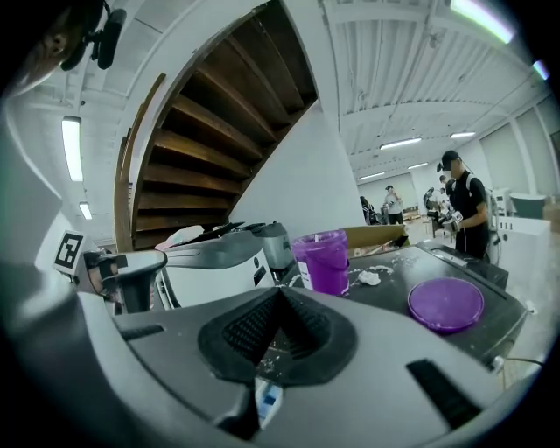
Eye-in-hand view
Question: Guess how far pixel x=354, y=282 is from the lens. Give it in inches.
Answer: Around 13.8 in.

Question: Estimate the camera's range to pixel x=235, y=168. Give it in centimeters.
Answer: Somewhere near 139.9 cm.

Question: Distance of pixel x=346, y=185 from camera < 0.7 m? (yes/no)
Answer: no

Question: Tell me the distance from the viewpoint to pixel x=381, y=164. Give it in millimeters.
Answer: I'd estimate 3295 mm.

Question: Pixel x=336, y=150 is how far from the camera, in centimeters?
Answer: Its depth is about 139.7 cm.

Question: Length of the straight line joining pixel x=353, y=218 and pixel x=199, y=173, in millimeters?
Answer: That's roughly 1796 mm.

